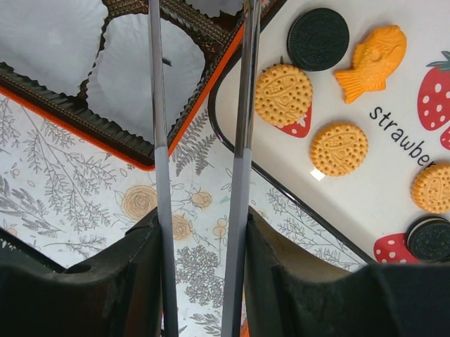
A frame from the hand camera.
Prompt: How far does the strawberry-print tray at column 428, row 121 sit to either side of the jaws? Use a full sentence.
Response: Centering the tool tip on the strawberry-print tray calls for a sideways translation of 0.195 meters to the right.

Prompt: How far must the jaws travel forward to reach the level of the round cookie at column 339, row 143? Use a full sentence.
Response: To be level with the round cookie at column 339, row 143, the gripper must still advance 0.103 meters.

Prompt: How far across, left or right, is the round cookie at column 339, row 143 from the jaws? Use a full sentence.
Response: Lining my fingers up with the round cookie at column 339, row 143 takes a sideways move of 0.114 meters to the right.

